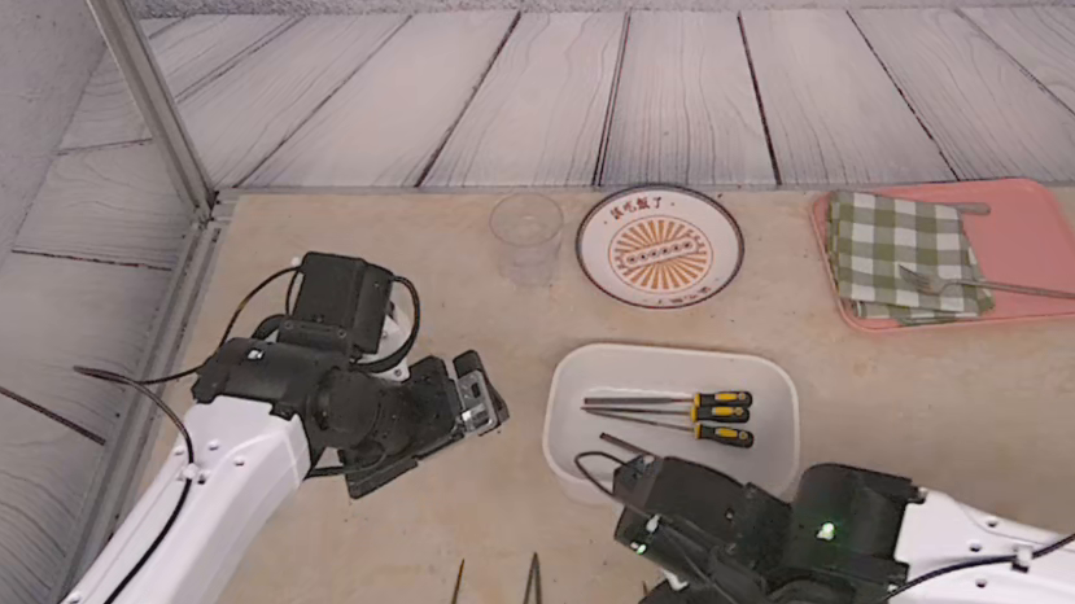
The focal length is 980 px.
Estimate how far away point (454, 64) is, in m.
1.134
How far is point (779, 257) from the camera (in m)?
1.170
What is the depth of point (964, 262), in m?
1.144
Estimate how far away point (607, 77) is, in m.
1.142
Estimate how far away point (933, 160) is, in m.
1.245
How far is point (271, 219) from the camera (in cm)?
122.7
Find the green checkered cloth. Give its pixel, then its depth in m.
(870, 239), 1.167 m
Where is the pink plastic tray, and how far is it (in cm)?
(1031, 259), 116.1 cm
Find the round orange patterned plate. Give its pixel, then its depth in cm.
(656, 244), 117.9 cm
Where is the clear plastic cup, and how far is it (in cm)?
(525, 230), 114.9 cm
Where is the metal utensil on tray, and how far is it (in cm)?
(922, 283), 112.5 cm
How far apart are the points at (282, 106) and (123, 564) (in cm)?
80.0
